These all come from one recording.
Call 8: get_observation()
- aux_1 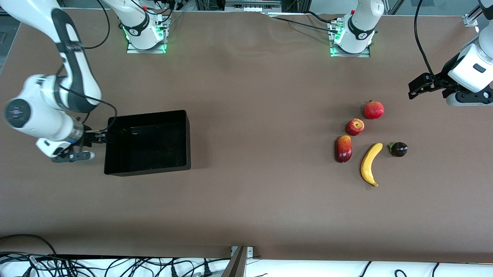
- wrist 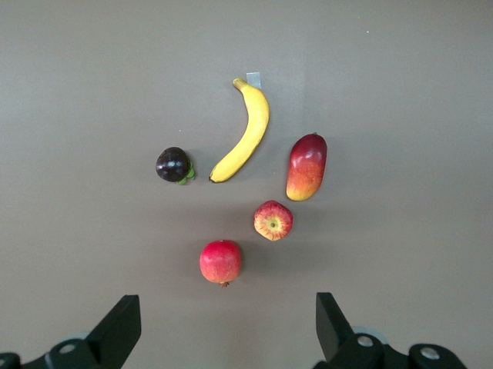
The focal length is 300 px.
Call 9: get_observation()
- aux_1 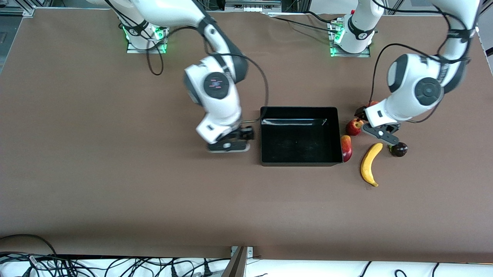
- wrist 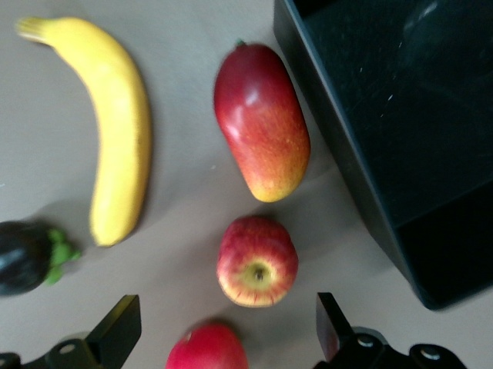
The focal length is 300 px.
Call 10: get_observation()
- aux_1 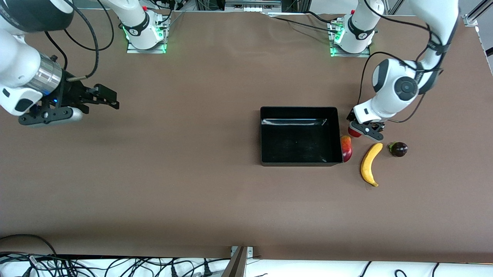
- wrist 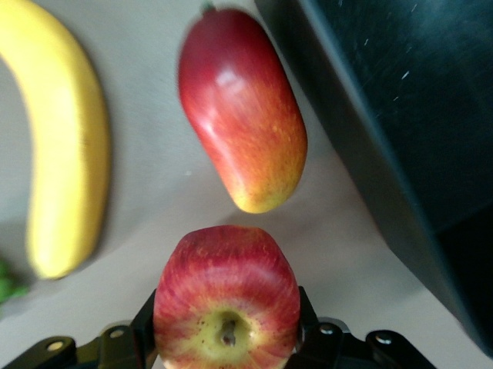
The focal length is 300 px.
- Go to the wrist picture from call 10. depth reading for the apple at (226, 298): 12.5 centimetres
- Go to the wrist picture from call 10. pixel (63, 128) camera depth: 17.5 centimetres
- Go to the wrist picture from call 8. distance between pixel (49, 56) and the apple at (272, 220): 50.5 centimetres
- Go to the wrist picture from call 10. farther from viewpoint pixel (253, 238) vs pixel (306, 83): pixel (306, 83)
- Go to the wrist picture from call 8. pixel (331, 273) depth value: 59.2 centimetres
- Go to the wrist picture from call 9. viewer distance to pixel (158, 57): 24.6 centimetres
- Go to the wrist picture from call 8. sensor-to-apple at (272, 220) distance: 51.9 centimetres
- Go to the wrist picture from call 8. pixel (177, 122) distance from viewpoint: 55.5 centimetres
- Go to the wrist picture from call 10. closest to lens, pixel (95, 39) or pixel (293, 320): pixel (293, 320)
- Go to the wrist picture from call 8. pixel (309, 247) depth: 58.4 centimetres
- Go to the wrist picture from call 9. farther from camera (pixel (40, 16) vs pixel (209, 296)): pixel (209, 296)
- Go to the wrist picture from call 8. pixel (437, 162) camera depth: 54.7 centimetres
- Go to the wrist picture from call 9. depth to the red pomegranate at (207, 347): 26.6 centimetres
